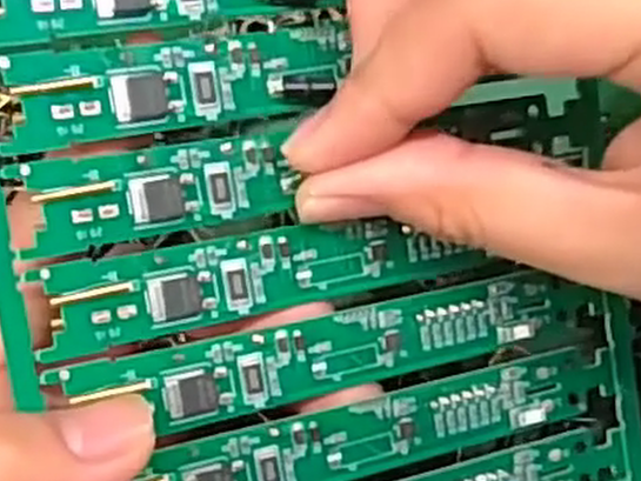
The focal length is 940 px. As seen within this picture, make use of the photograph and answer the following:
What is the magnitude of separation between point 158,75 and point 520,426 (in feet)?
0.312

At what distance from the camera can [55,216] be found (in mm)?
150

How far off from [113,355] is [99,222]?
2.2 centimetres

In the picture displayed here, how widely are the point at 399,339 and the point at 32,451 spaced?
0.072 meters

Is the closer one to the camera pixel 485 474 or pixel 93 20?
pixel 93 20

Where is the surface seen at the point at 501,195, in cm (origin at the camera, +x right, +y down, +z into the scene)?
(2.8, -0.7, 15.1)

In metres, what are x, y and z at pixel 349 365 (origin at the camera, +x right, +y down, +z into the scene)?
(0.005, 0.023, 0.171)

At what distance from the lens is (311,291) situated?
6.62 inches

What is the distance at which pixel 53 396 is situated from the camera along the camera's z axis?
0.491 feet

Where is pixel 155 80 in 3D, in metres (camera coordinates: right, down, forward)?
(-0.027, -0.026, 0.155)

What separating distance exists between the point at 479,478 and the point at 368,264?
1.89 inches

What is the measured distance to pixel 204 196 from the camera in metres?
0.160

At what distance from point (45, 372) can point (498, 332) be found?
3.38 inches

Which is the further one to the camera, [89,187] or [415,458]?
[415,458]

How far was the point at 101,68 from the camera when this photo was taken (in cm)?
15.3

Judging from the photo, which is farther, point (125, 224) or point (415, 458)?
point (415, 458)

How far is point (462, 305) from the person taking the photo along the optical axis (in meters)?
0.181

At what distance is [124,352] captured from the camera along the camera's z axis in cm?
15.5

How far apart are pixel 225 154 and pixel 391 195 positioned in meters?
0.030

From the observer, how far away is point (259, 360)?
16.4 centimetres

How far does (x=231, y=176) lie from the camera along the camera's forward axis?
0.163m
